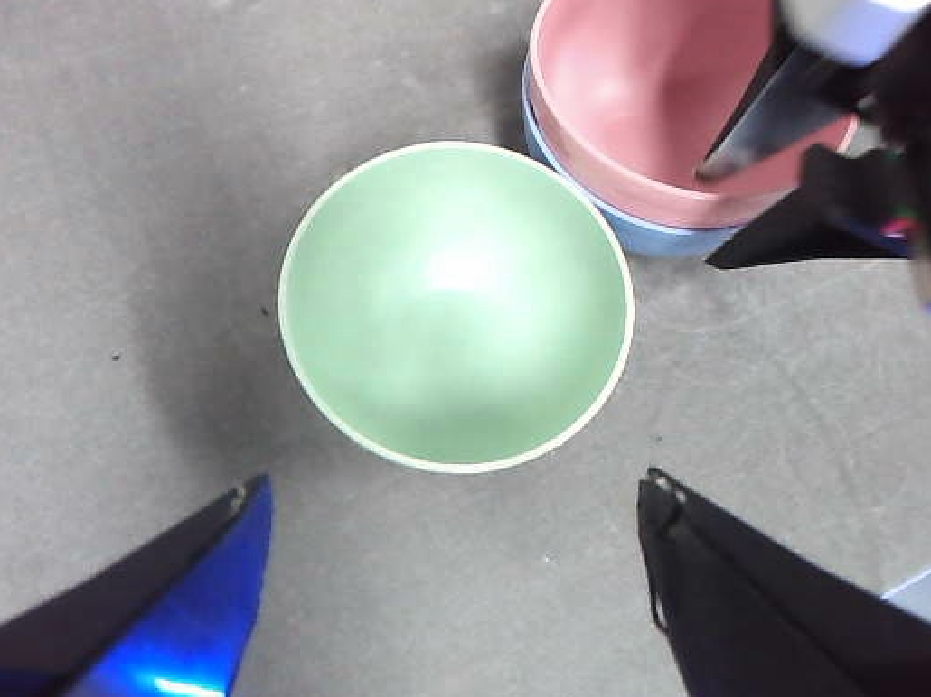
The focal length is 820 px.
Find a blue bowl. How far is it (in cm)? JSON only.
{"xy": [644, 237], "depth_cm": 37.8}
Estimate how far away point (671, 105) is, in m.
0.45
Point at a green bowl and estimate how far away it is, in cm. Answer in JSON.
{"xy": [458, 297], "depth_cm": 42.0}
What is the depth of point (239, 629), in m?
0.12
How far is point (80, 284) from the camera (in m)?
0.42
